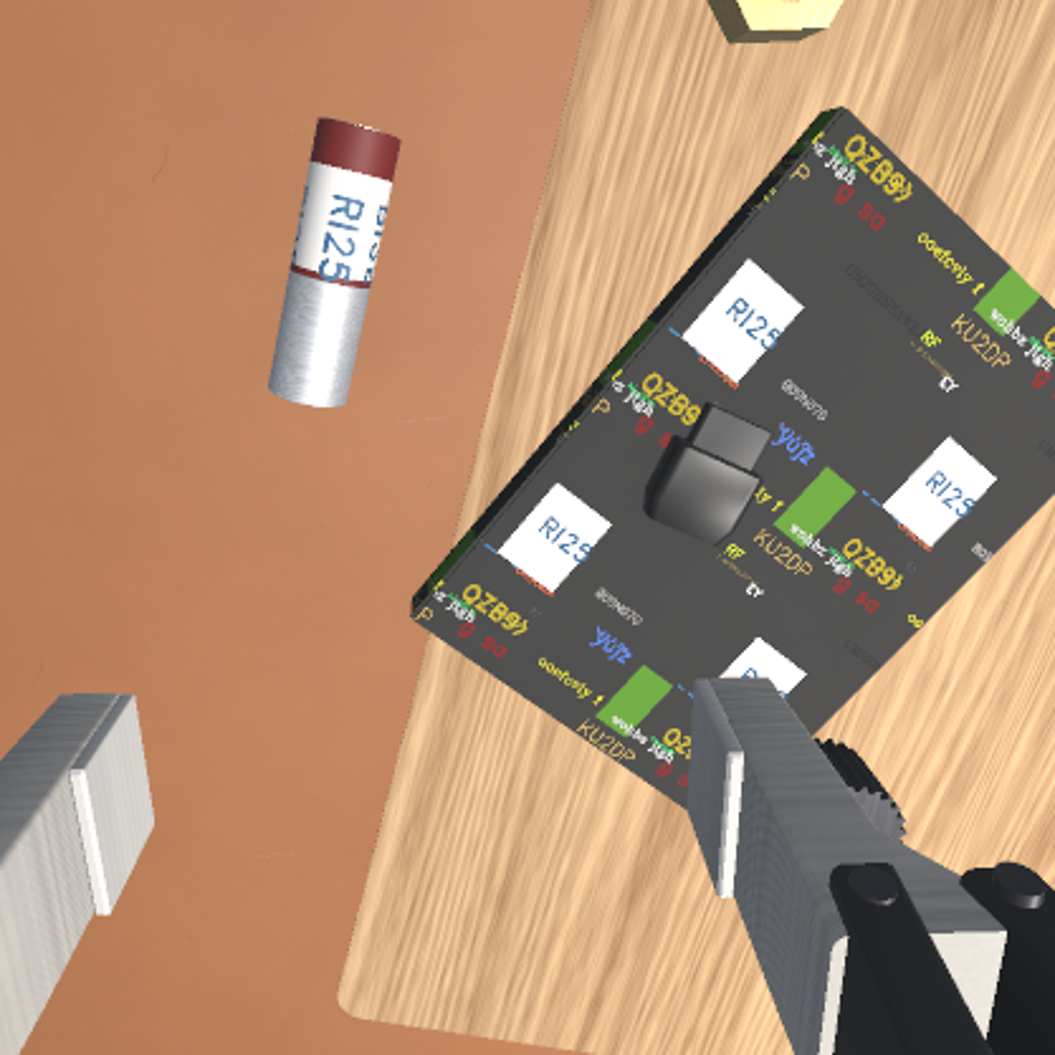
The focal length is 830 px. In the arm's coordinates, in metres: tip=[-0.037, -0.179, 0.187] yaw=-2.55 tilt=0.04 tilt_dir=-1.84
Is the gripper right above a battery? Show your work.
Battery: pixel (332, 261)
Where the gripper would land: (431, 498)
Offset right in the picture ≈ -0.022 m
Offset up in the picture ≈ 0.070 m
Picture right, in the arm's axes = (cos(yaw), sin(yaw)) = (cos(-2.55), sin(-2.55)) = (-0.830, -0.558)
Picture up, in the arm's axes = (-sin(yaw), cos(yaw)) = (0.558, -0.830)
Move = offset right × picture right + offset up × picture up = -0.022 × (-0.830, -0.558) + 0.070 × (0.558, -0.830) = (0.057, -0.046) m
Goal = tip + move = (-0.037, -0.179) + (0.057, -0.046) = (0.020, -0.225) m
Length of the move = √(0.057² + (-0.046)²) = 0.073 m
Lined up (within 0.02 m)? 0.073 ≥ 0.02, so no
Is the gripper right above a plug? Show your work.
Plug: pixel (707, 476)
Where the gripper would land: (431, 498)
Offset right in the picture ≈ 0.073 m
Offset up in the picture ≈ 0.012 m
Picture right, in the arm's axes = (cos(yaw), sin(yaw)) = (cos(-2.55), sin(-2.55)) = (-0.830, -0.558)
Picture up, in the arm's axes = (-sin(yaw), cos(yaw)) = (0.558, -0.830)
Move = offset right × picture right + offset up × picture up = 0.073 × (-0.830, -0.558) + 0.012 × (0.558, -0.830) = (-0.054, -0.051) m
Goal = tip + move = (-0.037, -0.179) + (-0.054, -0.051) = (-0.091, -0.230) m
Length of the move = √((-0.054)² + (-0.051)²) = 0.074 m
Lined up (within 0.02 m)? 0.074 ≥ 0.02, so no
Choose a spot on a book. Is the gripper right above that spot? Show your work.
Book: pixel (856, 464)
Where the gripper would land: (431, 498)
Offset right in the picture ≈ 0.119 m
Offset up in the picture ≈ 0.012 m
Picture right, in the arm's axes = (cos(yaw), sin(yaw)) = (cos(-2.55), sin(-2.55)) = (-0.830, -0.558)
Picture up, in the arm's axes = (-sin(yaw), cos(yaw)) = (0.558, -0.830)
Move = offset right × picture right + offset up × picture up = 0.119 × (-0.830, -0.558) + 0.012 × (0.558, -0.830) = (-0.092, -0.076) m
Goal = tip + move = (-0.037, -0.179) + (-0.092, -0.076) = (-0.129, -0.255) m
Length of the move = √((-0.092)² + (-0.076)²) = 0.119 m
Lined up (within 0.02 m)? 0.119 ≥ 0.02, so no
